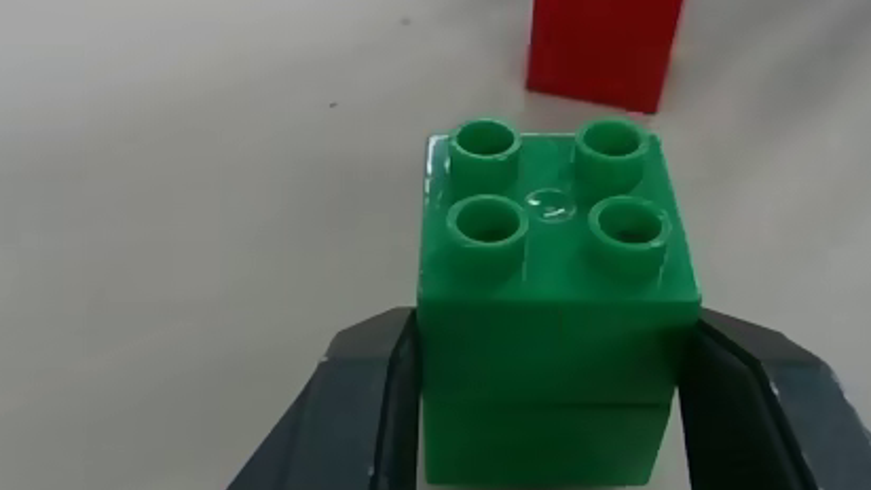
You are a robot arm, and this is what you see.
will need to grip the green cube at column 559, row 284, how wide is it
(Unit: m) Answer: Around 0.031 meters, I'd say.
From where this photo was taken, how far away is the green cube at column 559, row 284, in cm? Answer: It's roughly 9.3 centimeters from the lens.
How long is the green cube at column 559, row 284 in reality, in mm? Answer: I'd put the green cube at column 559, row 284 at 47 millimeters.
